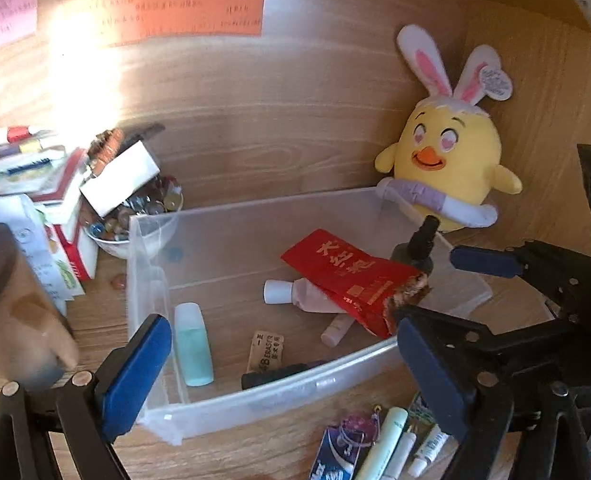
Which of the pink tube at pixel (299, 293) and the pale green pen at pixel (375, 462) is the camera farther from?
pink tube
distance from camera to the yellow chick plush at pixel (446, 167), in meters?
0.305
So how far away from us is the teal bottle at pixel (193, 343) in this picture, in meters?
0.202
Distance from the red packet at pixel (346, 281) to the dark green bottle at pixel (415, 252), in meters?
0.068
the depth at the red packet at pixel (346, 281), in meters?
0.229
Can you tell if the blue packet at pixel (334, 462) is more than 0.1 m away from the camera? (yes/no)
yes
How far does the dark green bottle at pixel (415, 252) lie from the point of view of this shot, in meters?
0.238
